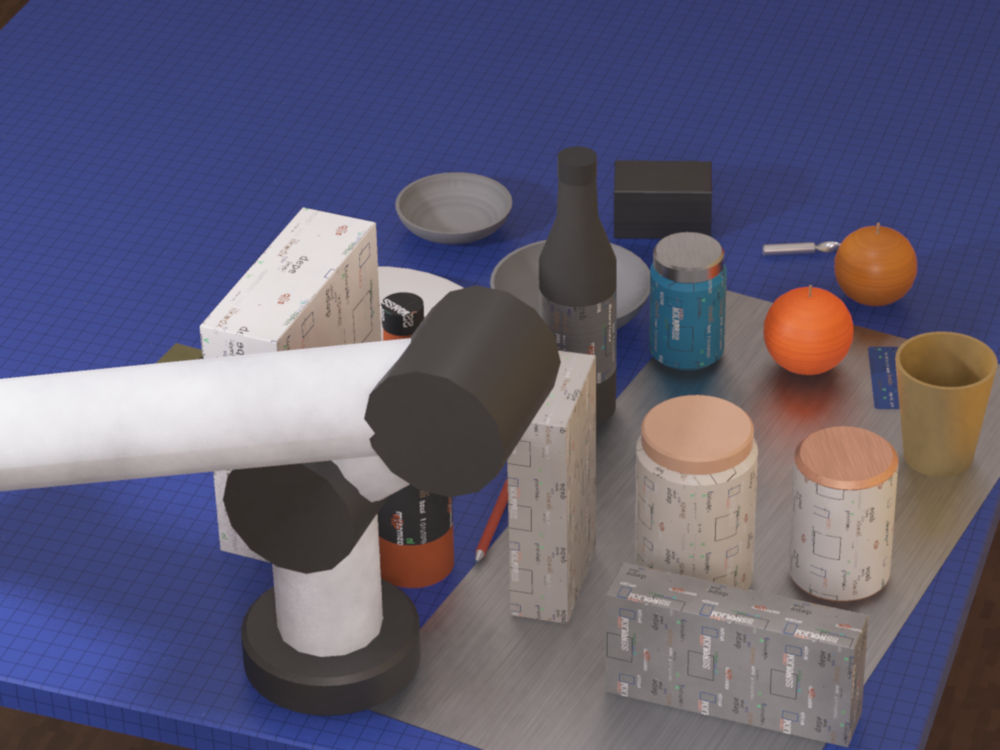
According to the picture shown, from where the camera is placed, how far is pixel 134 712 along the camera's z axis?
2.07 metres

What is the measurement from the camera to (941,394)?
2.21 meters

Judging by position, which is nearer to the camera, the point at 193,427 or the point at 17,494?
the point at 193,427

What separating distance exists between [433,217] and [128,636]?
593mm

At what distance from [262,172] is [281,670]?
0.73 metres

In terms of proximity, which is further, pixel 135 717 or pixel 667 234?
pixel 667 234

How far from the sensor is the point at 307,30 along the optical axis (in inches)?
113.08

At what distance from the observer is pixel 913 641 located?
2.11 meters

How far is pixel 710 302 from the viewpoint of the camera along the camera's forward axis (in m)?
2.35

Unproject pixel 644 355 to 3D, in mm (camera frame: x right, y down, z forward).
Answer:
(118, -16, 2409)

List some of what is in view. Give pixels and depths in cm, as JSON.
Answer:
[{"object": "can", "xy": [842, 513], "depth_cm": 209.5}, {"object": "jar", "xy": [687, 301], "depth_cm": 234.3}]

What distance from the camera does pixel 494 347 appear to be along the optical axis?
188.8cm

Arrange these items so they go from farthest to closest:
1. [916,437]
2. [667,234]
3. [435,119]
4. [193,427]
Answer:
[435,119] > [667,234] > [916,437] > [193,427]

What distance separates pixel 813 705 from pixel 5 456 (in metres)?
0.57

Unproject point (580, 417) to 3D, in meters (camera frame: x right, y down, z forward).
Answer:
(0.056, 0.030, 2.074)

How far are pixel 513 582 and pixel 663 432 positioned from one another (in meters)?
0.16

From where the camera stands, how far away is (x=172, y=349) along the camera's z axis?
239.6cm

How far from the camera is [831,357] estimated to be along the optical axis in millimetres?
2349
